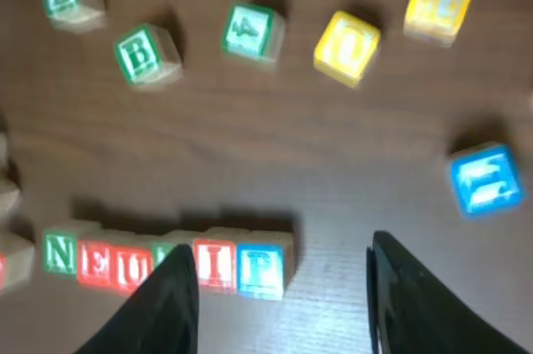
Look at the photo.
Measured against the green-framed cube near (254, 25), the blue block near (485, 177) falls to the right in the image.
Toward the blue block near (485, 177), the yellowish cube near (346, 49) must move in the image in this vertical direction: down.
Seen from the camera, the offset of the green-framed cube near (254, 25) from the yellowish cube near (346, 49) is 5 centimeters left, 2 centimeters up and 2 centimeters forward.
